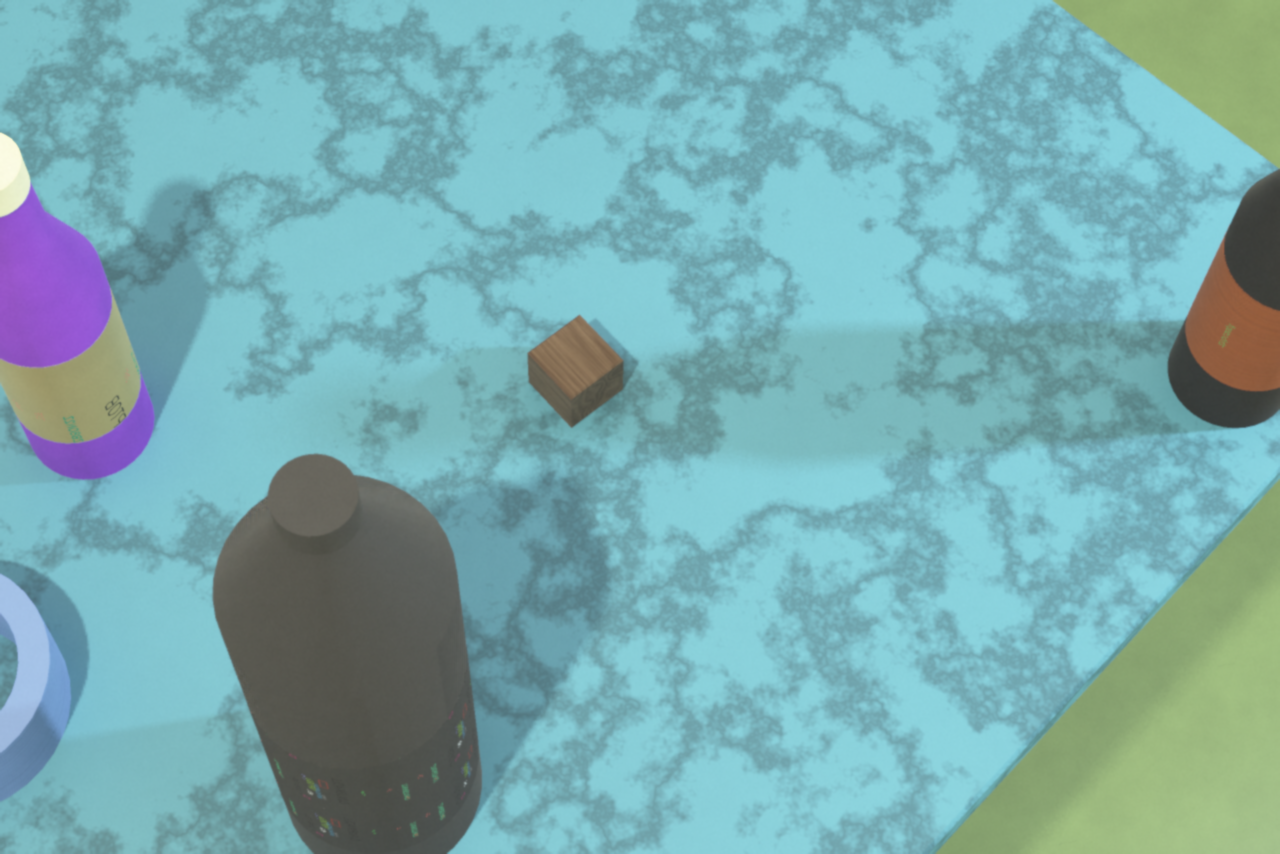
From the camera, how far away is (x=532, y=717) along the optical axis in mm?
1086

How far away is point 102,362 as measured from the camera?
3.452 feet

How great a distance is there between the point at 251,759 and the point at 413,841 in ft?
0.337

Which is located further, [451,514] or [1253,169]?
[1253,169]

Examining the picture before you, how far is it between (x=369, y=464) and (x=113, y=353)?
141 millimetres

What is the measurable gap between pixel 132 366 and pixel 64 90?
21.0 cm

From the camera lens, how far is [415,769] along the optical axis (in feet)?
3.070

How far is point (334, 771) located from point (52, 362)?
237 mm

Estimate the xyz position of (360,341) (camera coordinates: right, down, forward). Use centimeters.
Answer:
(-13.6, -4.2, 116.8)

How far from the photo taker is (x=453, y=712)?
927mm

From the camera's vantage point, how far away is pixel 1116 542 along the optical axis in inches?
44.48

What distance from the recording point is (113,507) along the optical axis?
1.127 meters

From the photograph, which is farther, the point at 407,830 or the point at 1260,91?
the point at 1260,91

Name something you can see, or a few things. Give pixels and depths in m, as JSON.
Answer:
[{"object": "bottle", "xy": [353, 660], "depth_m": 0.833}]

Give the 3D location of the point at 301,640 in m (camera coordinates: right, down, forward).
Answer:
(-0.117, 0.074, 0.827)

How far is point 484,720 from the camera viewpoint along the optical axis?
42.70 inches

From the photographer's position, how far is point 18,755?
3.411ft

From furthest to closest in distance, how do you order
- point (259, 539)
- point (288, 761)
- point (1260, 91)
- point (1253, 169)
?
point (1260, 91)
point (1253, 169)
point (288, 761)
point (259, 539)
